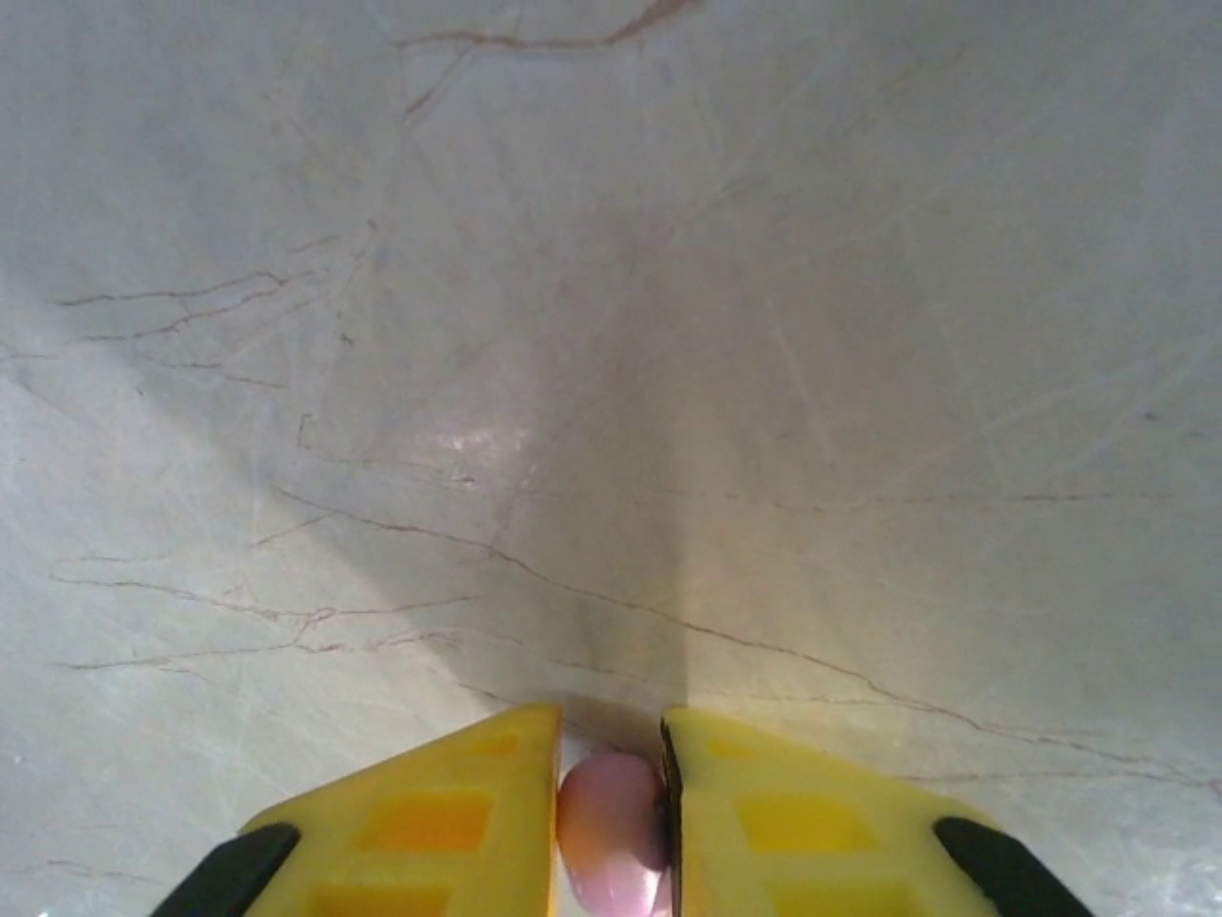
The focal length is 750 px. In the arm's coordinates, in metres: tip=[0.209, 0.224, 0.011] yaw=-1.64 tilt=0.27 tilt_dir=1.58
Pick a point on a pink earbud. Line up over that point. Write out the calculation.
Pink earbud: at (611, 826)
Spot straight below the gripper: (614, 744)
Error right in the picture: about 0.002 m
Error up in the picture: about -0.004 m
Picture right, in the arm's axes = (cos(yaw), sin(yaw)) = (cos(-1.64), sin(-1.64)) = (-0.069, -0.998)
Picture up, in the arm's axes = (-sin(yaw), cos(yaw)) = (0.998, -0.069)
Move = error right * picture right + error up * picture up = 0.002 * (-0.069, -0.998) + (-0.004) * (0.998, -0.069) = (-0.004, -0.002) m
New position = tip + move = (0.209, 0.224) + (-0.004, -0.002) = (0.205, 0.222) m
Distance to move = sqrt((-0.004)^2 + (-0.002)^2) = 0.004 m
Already lined up (within 0.02 m)? 0.004 < 0.02, so yes
